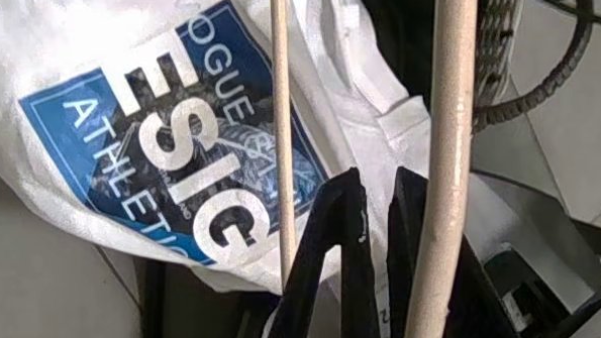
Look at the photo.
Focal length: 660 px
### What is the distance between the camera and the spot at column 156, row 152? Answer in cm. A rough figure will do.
39 cm

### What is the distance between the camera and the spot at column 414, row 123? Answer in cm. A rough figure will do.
50 cm

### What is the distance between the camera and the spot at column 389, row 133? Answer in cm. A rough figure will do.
49 cm

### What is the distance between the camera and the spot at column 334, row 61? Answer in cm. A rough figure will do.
47 cm

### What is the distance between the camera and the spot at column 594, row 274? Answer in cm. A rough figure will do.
71 cm

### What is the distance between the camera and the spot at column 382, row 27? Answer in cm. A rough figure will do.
49 cm

